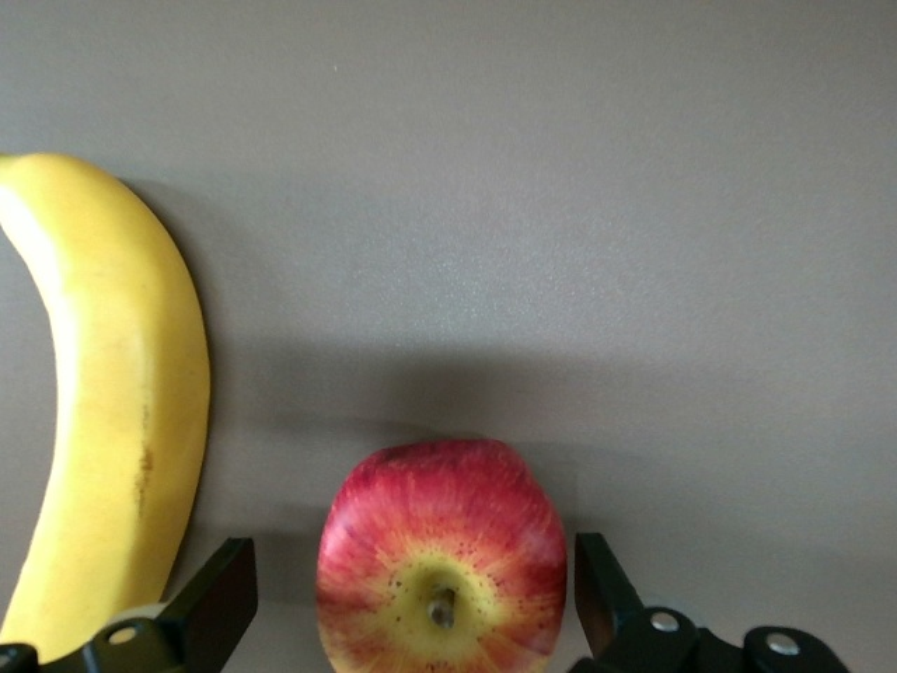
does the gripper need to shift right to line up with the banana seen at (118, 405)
No.
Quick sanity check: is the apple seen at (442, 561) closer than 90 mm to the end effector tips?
Yes.
